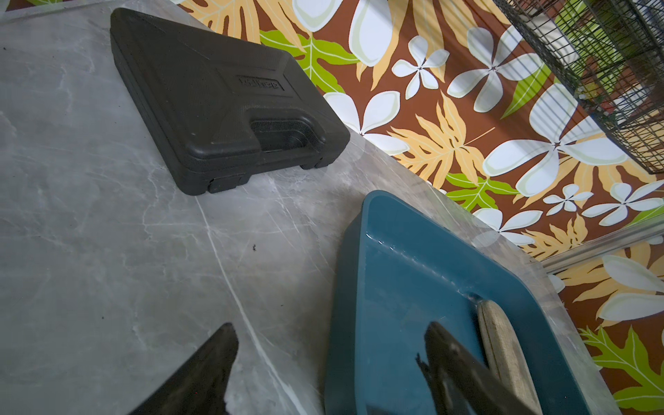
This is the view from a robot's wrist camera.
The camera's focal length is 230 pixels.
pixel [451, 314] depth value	34 cm
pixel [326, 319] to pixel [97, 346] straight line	17 cm
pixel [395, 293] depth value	30 cm
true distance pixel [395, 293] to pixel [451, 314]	11 cm
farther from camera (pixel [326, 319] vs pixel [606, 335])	pixel [606, 335]
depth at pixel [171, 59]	23 cm
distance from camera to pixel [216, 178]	22 cm
